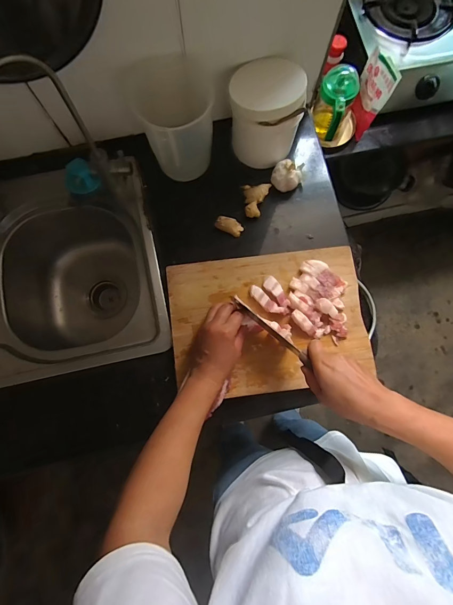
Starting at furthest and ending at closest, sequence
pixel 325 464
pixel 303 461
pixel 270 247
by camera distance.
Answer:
pixel 270 247 → pixel 303 461 → pixel 325 464

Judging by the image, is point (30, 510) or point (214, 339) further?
point (30, 510)

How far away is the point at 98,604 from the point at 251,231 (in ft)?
1.756

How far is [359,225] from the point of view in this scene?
133.2 cm

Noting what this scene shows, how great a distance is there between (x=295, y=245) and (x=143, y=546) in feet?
1.639

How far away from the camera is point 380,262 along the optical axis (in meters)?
1.373

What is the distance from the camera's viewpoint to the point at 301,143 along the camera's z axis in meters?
0.627

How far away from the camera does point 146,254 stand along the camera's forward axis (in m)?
0.582

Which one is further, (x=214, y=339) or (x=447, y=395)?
(x=447, y=395)

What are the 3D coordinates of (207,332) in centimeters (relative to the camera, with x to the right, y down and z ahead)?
(-2.9, 4.4, 46.9)

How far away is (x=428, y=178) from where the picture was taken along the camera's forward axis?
4.167ft

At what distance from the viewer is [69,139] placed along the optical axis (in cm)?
60.6

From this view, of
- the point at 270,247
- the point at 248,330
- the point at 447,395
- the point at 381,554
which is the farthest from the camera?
the point at 447,395

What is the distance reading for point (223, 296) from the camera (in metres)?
0.555

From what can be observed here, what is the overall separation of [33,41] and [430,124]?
102.1cm

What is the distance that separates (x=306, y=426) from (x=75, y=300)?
2.320 feet

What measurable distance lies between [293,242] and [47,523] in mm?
1398

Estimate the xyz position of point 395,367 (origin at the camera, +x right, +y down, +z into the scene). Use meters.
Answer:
(0.717, 0.275, 1.323)

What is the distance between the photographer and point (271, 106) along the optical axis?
497 mm

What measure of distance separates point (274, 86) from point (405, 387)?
1.261m

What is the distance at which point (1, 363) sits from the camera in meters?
0.538

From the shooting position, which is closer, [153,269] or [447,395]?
[153,269]

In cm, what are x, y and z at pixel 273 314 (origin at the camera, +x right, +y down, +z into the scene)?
(8.3, 2.1, 55.2)
